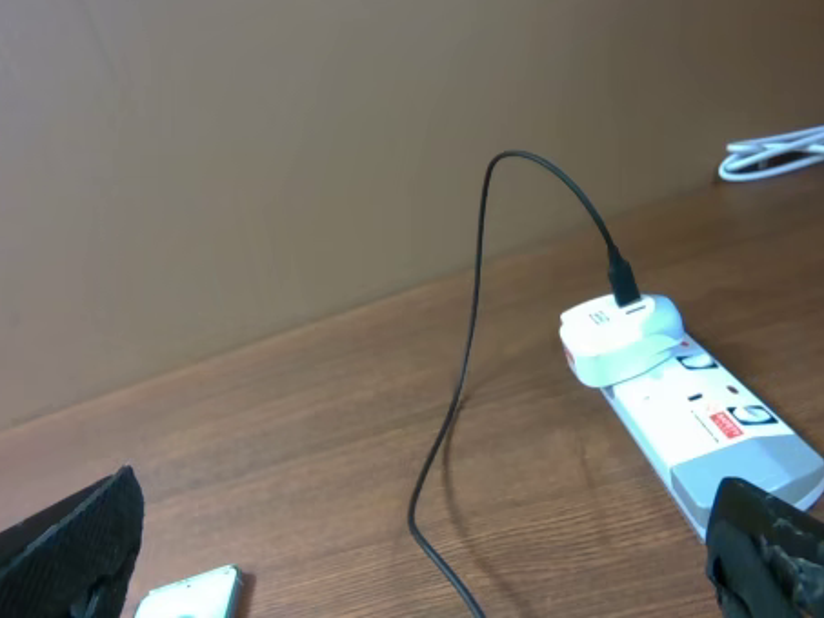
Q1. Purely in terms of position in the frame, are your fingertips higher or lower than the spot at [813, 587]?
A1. higher

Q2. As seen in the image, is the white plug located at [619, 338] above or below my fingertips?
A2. above

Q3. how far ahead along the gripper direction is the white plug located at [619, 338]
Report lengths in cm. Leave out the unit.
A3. 22.5

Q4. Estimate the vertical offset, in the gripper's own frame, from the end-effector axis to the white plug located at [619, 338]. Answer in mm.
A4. 95 down

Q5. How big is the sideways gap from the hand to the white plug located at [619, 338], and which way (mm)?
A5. 110 to the right

